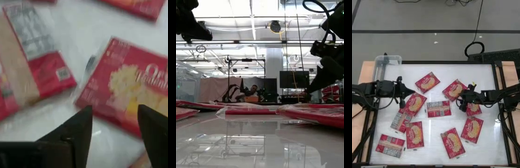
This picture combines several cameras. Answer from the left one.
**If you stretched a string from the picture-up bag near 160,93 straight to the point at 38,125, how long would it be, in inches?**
roughly 4.8 inches

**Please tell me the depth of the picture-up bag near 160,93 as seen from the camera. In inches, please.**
roughly 5.5 inches

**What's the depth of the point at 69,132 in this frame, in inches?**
roughly 2.6 inches

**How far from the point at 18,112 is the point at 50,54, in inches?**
roughly 2.7 inches

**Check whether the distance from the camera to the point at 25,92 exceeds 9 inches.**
no

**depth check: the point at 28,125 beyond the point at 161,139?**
yes

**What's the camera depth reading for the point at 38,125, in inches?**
roughly 5.8 inches

